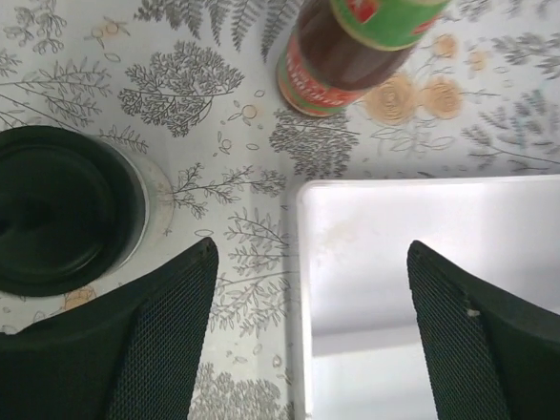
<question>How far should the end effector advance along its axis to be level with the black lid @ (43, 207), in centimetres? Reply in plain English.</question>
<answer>Along the tool axis, the black lid @ (43, 207) sits beyond the tool tip by 0.5 centimetres.</answer>
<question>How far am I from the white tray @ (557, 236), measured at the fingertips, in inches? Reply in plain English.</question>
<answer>Straight-line range from the fingertips to the white tray @ (557, 236): 9.9 inches.</answer>
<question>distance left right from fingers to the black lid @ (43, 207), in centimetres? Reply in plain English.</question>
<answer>Measured sideways from the fingers, the position of the black lid @ (43, 207) is 9.3 centimetres left.</answer>
